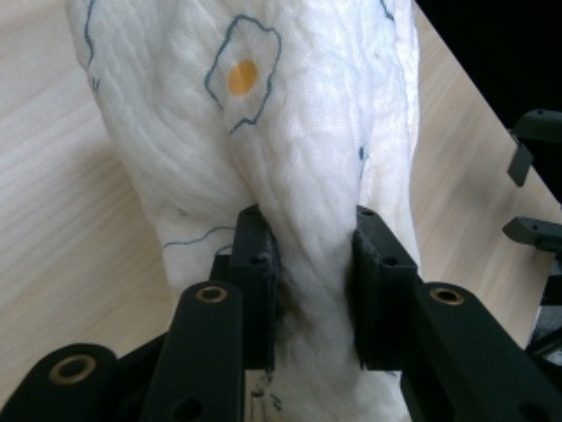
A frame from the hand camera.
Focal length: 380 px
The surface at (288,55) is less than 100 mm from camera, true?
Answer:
Yes.
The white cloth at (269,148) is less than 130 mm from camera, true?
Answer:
Yes.
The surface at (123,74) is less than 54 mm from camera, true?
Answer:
No.
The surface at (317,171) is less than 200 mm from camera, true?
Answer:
Yes.
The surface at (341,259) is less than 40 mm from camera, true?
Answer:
No.
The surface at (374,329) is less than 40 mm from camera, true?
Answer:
No.
